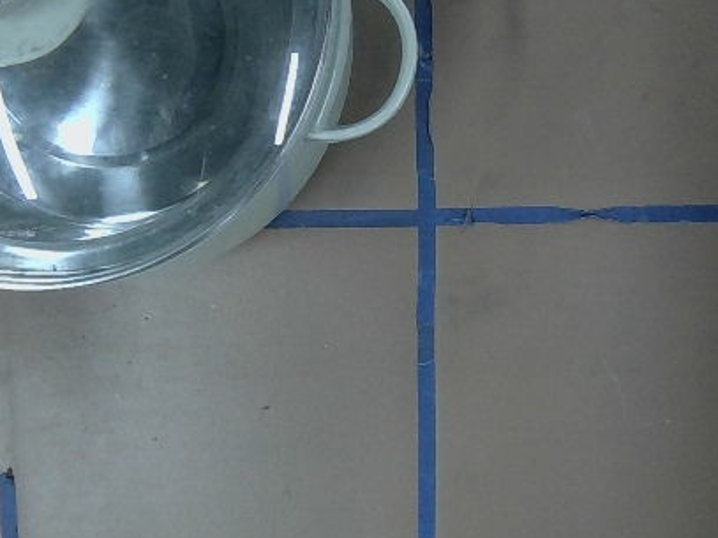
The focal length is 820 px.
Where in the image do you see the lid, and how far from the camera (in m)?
(154, 67), 0.404 m

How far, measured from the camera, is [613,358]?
0.467 metres

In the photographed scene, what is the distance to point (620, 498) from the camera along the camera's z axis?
47.5 cm

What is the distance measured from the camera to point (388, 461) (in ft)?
1.561

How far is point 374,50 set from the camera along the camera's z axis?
1.490 ft

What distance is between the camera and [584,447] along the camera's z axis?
0.472 meters

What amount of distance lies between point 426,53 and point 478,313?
14.8 centimetres

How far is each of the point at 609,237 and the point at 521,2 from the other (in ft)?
0.456

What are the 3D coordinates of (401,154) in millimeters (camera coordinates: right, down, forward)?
(24, -64, 459)

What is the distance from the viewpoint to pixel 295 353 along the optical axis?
471mm

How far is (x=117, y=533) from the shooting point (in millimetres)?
484

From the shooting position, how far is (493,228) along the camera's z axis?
46.2 cm

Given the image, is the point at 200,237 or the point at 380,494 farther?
the point at 380,494

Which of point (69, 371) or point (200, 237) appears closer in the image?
point (200, 237)

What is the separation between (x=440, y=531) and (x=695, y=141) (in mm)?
267

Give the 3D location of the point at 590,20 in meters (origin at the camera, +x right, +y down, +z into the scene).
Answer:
(0.127, -0.137, 0.450)

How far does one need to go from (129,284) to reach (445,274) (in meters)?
0.179
